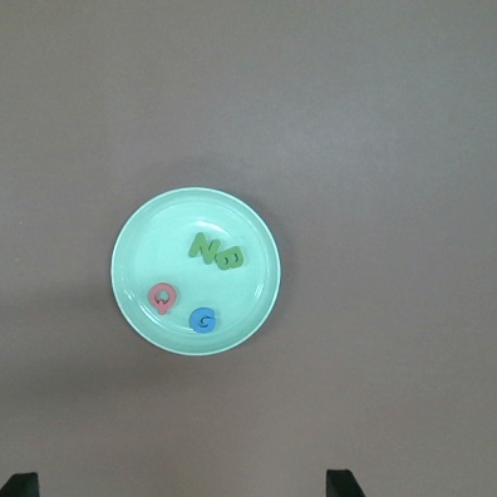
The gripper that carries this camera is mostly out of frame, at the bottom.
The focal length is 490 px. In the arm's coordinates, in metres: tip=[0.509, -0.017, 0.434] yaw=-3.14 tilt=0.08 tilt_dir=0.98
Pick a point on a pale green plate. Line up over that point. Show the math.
Pale green plate: pixel (156, 245)
Going straight down, the gripper lands at: (218, 286)
Gap right in the image ≈ -0.074 m
Gap up in the image ≈ 0.051 m
Image right, in the arm's axes = (cos(yaw), sin(yaw)) = (cos(-3.14), sin(-3.14)) = (-1.000, -0.002)
Image up, in the arm's axes = (-sin(yaw), cos(yaw)) = (0.002, -1.000)
Move = gap right * image right + gap up * image up = -0.074 * (-1.000, -0.002) + 0.051 * (0.002, -1.000) = (0.074, -0.051) m
Target = tip + move = (0.509, -0.017) + (0.074, -0.051) = (0.583, -0.068) m
Distance to move = sqrt(0.074^2 + (-0.051)^2) = 0.090 m
Lined up before moving (within 0.02 m)? 0.090 >= 0.02, so no
